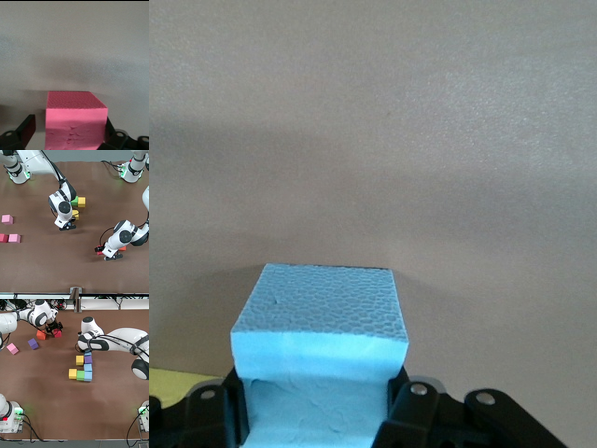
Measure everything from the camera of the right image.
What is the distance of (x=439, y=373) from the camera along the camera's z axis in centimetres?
19.2

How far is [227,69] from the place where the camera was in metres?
0.15

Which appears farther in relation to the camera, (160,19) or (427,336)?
(427,336)

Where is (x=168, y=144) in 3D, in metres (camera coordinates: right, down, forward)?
(-0.089, -0.035, 0.150)

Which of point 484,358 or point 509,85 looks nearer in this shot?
point 509,85

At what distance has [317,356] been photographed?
4.61 inches

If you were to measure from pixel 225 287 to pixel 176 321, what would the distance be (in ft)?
0.10

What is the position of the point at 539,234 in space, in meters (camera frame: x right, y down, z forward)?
(0.079, 0.005, 0.179)

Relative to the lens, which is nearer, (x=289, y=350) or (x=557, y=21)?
(x=289, y=350)

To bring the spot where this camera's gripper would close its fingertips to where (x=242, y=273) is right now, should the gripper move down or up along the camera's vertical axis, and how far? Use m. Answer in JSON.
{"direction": "up", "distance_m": 0.037}

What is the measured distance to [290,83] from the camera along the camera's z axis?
0.15m

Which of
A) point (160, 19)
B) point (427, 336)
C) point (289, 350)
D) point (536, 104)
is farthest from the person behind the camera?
point (427, 336)

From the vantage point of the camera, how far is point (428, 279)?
0.18 meters

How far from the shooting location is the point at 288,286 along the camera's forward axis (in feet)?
0.48

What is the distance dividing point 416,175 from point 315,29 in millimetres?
75

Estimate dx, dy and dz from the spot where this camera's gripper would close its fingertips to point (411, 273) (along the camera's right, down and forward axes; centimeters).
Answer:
(4.2, -3.6, 1.4)

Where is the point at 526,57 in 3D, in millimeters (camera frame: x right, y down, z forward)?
(65, -71, 158)

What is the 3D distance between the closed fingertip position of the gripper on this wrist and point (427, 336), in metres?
0.06

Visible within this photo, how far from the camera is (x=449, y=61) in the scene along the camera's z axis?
15.5cm

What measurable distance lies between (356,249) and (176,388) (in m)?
0.11

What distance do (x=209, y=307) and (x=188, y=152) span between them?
74 mm

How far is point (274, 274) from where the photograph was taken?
0.15m

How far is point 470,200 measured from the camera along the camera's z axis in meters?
0.17

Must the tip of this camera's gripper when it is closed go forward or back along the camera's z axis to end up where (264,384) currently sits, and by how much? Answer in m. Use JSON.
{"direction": "back", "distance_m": 0.043}

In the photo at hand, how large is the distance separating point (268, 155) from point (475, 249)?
0.348 ft

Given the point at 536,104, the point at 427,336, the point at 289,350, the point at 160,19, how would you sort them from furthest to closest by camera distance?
the point at 427,336 → the point at 536,104 → the point at 160,19 → the point at 289,350

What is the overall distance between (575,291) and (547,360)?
40 mm
